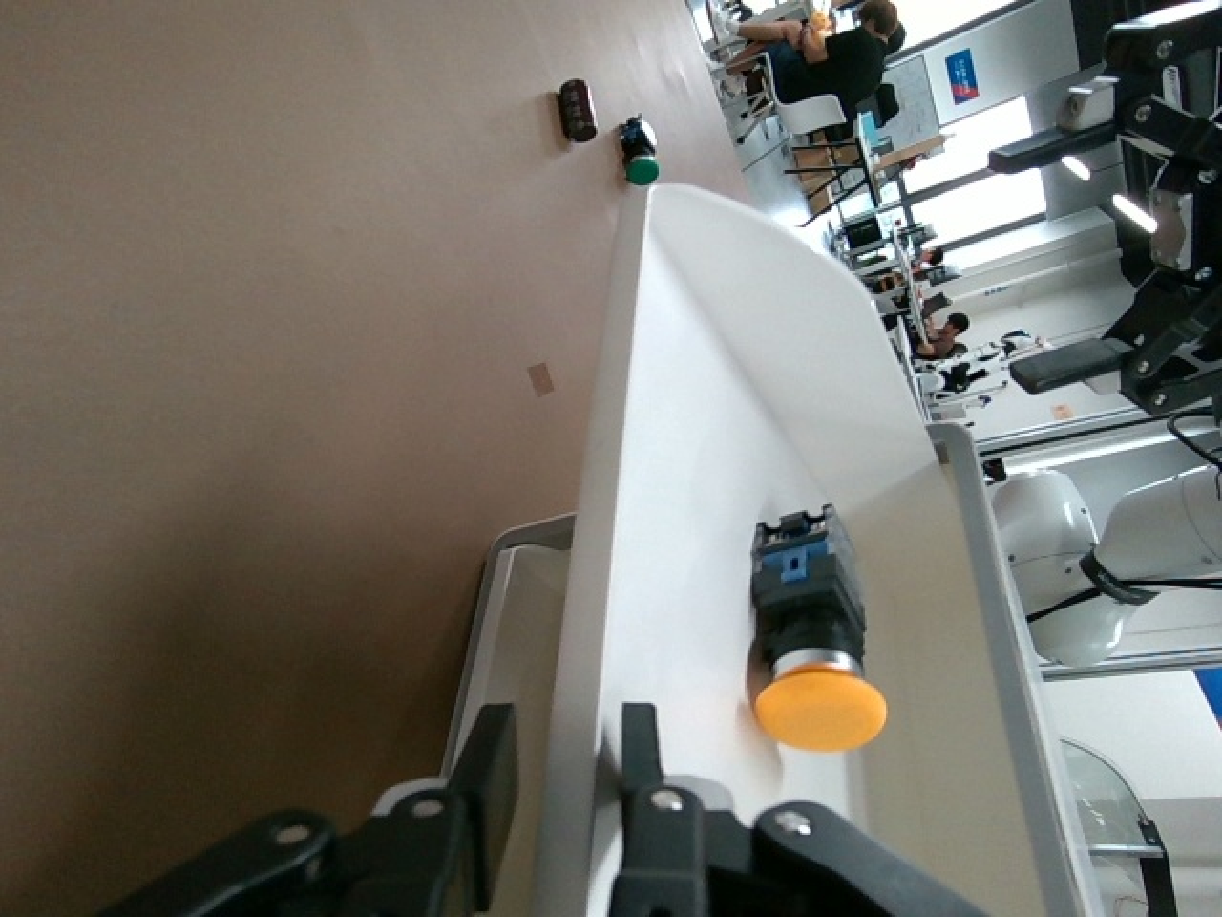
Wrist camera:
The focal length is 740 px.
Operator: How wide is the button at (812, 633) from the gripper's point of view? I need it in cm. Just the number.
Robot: 3.9
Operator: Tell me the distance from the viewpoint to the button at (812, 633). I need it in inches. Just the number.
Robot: 9.2
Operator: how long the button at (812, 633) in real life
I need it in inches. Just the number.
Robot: 3.3
